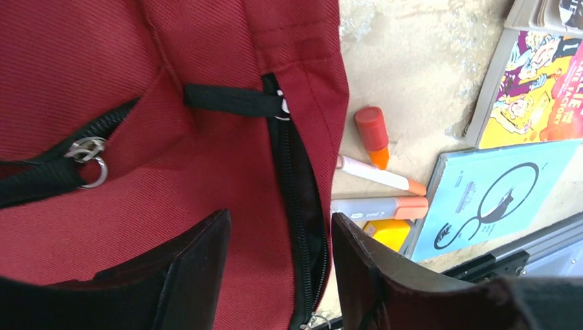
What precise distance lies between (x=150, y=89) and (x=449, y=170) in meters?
0.28

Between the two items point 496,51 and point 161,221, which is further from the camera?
point 496,51

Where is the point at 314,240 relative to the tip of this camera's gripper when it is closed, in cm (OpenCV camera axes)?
(1.7, 1.4, 0.5)

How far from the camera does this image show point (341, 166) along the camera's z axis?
252 millimetres

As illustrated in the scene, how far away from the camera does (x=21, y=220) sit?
0.14m

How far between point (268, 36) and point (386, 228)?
23.4cm

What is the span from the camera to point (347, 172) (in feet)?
0.85

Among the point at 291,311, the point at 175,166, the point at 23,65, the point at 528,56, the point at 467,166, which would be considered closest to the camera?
the point at 23,65

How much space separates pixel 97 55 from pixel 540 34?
0.32 meters

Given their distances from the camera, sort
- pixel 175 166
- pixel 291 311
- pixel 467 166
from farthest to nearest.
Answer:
pixel 467 166 > pixel 291 311 > pixel 175 166

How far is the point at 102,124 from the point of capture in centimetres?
11.6

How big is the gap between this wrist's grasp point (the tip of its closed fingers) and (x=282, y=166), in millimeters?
25

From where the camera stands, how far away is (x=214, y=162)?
0.491 ft

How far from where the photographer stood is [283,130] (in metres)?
0.14

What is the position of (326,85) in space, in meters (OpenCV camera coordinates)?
(0.015, -0.039, 0.142)

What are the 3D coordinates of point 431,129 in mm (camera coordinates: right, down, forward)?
(127, -34, 275)

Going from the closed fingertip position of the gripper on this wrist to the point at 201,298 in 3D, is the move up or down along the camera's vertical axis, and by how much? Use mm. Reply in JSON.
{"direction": "down", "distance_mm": 21}

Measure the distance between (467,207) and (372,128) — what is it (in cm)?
19.6

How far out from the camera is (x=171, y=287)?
7.6 centimetres

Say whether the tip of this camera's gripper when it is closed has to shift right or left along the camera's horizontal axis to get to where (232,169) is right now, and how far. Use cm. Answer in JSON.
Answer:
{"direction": "left", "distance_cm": 2.4}

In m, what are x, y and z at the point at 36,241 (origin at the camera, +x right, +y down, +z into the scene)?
(-0.125, 0.037, 0.142)

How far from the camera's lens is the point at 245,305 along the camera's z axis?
162 millimetres

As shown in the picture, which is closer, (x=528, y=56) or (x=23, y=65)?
(x=23, y=65)

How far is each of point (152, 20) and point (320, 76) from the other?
7.3 centimetres

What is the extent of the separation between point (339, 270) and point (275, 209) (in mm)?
47

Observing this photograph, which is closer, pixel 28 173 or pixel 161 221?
pixel 28 173

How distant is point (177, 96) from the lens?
0.418 ft
